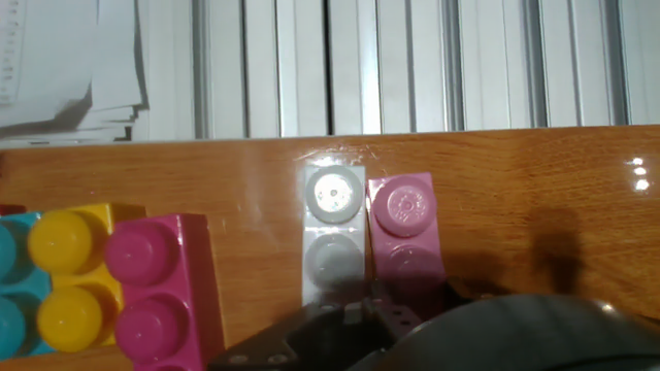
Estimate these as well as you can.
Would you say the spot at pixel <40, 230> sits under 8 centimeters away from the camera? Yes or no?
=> no
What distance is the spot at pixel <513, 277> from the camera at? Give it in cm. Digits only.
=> 24.6
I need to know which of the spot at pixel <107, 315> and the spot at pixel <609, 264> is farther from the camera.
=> spot at pixel <609, 264>
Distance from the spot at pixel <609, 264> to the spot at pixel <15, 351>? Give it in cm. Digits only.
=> 28.2
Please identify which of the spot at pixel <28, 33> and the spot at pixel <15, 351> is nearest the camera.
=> spot at pixel <15, 351>
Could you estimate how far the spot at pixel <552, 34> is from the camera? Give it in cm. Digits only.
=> 25.7
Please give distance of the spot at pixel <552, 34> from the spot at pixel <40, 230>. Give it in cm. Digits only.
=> 26.8
